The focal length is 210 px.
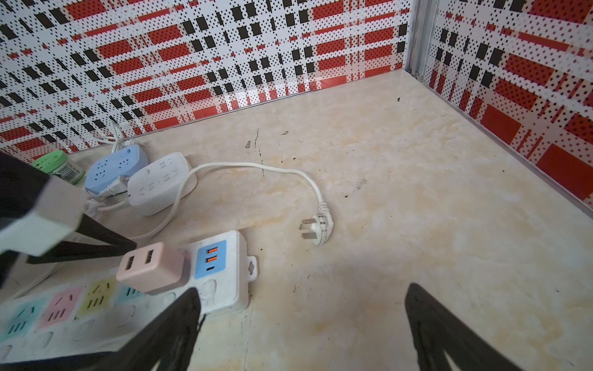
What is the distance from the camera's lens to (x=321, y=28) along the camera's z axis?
480mm

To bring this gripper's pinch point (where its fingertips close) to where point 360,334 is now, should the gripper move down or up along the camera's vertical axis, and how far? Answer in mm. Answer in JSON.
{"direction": "down", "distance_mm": 77}

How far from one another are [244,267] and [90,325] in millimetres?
154

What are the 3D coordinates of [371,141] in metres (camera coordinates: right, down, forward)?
(0.118, -0.061, 0.347)

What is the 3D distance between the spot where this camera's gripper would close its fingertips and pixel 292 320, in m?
0.13

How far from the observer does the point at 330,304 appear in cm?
20.2

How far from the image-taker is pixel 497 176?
259mm

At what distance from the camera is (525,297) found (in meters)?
0.18

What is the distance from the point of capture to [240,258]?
22.4 cm

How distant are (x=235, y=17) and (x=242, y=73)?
11.1cm

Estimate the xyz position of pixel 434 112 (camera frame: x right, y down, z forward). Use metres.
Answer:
(0.235, -0.112, 0.365)

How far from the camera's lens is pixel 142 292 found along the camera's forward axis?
0.20 meters

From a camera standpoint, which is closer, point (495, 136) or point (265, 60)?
point (495, 136)

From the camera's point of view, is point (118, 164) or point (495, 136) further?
point (118, 164)

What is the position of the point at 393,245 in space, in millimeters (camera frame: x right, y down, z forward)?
(102, 67, 228)

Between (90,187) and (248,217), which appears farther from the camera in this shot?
(90,187)

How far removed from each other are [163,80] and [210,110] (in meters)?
0.12

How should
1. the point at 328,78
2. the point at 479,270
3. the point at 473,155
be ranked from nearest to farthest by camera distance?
the point at 479,270 < the point at 473,155 < the point at 328,78

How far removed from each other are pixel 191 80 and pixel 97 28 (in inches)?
7.22

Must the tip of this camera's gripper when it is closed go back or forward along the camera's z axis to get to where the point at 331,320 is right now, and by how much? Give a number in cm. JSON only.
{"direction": "forward", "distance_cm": 10.0}

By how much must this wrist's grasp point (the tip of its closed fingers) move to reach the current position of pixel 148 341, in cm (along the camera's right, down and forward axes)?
(-4.6, -0.4, -3.0)

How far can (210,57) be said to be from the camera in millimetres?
495

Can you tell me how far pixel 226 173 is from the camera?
1.204 feet

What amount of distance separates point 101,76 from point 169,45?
0.608 feet

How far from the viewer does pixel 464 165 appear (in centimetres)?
27.9

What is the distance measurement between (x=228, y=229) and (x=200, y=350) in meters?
0.12

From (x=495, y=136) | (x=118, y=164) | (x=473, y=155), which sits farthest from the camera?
(x=118, y=164)
